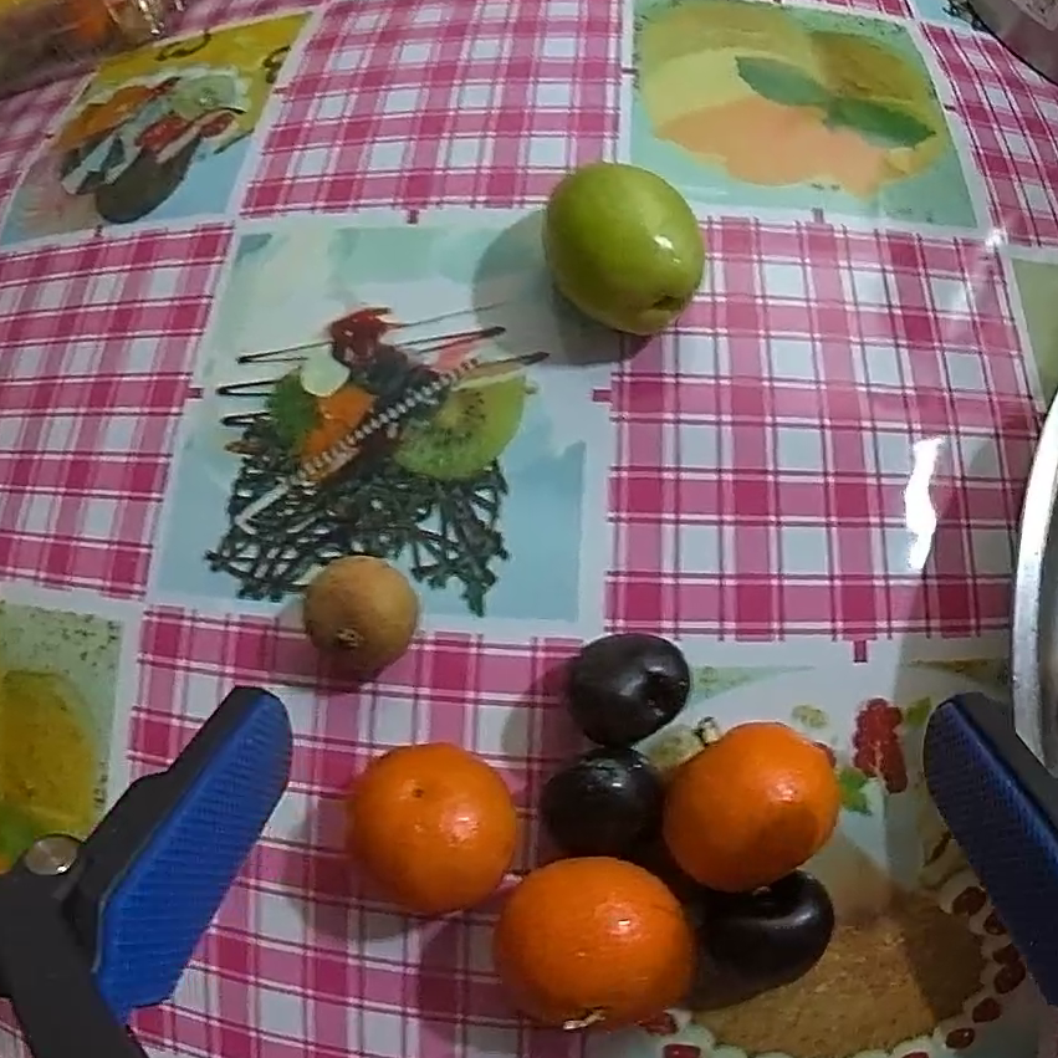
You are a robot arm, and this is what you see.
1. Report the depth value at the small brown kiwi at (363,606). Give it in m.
About 0.156 m.
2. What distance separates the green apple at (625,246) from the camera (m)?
About 0.176 m.
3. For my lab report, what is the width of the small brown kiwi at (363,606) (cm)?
About 2.5 cm.
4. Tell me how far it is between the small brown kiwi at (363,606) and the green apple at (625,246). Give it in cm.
About 10.2 cm.
